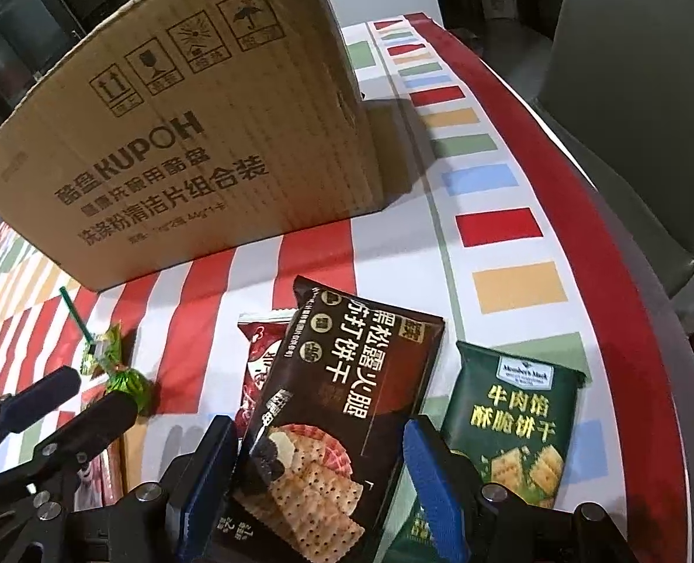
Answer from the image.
For this image, determine the depth of the dark cracker packet seen at column 344, row 419. In m, please.
0.112 m

For this image, determine the depth of the spot at pixel column 183, row 48. In m, please.
0.105 m

For this image, determine the depth of the spot at pixel column 257, row 132. In m, please.
0.144 m

For this image, determine the depth of the spot at pixel column 261, row 72. In m, please.
0.120 m

For this image, determine the depth of the spot at pixel column 176, row 95. In m, please.
0.121 m

For this image, determine the depth of the spot at pixel column 537, row 106. In m, please.
0.582 m

Report the depth value at the spot at pixel column 409, row 56. In m, please.
0.321 m

Estimate depth: the spot at pixel column 210, row 41. In m, please.
0.105 m

